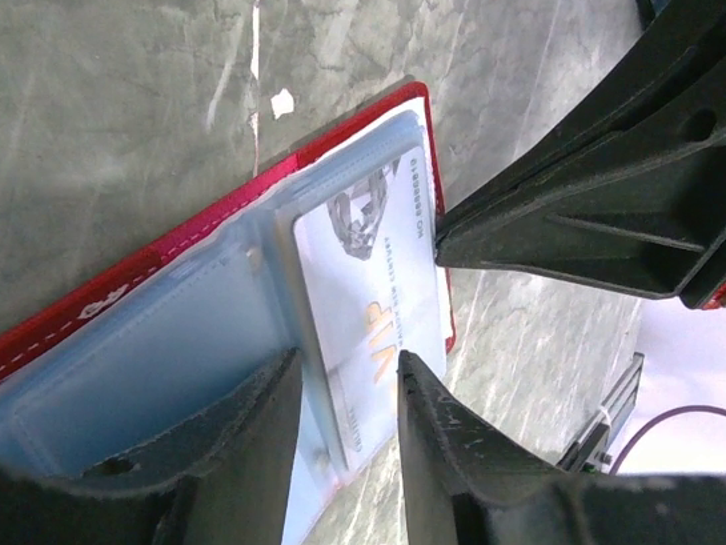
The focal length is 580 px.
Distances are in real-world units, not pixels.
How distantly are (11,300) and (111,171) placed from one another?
28 millimetres

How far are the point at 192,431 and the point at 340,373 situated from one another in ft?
0.237

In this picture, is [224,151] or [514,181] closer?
[224,151]

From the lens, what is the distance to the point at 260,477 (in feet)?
0.326

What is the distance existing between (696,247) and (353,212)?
10.5 centimetres

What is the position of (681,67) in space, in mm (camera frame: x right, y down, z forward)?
(86, -55, 154)

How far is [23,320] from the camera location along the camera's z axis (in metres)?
0.097

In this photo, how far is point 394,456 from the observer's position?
0.716 feet

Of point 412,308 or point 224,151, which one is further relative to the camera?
point 412,308

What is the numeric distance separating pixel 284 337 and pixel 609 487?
0.115 m

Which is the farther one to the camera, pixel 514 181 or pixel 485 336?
pixel 485 336

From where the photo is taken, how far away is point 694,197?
0.171m

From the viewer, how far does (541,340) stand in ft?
1.121

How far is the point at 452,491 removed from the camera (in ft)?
0.201

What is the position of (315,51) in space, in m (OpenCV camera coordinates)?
(-0.012, -0.053, 0.141)

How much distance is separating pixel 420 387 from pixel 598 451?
0.504 metres

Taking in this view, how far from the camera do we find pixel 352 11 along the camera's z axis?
0.149 metres

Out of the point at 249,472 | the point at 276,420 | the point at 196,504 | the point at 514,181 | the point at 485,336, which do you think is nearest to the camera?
the point at 196,504

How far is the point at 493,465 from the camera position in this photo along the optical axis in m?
0.075

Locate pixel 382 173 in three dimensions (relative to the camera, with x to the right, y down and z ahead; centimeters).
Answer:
(0.5, -2.6, 15.6)

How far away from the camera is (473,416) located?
0.319ft

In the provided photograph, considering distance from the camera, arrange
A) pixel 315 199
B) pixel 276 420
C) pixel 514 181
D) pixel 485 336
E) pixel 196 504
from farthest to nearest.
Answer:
pixel 485 336
pixel 514 181
pixel 315 199
pixel 276 420
pixel 196 504

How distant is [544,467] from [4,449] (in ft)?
0.278
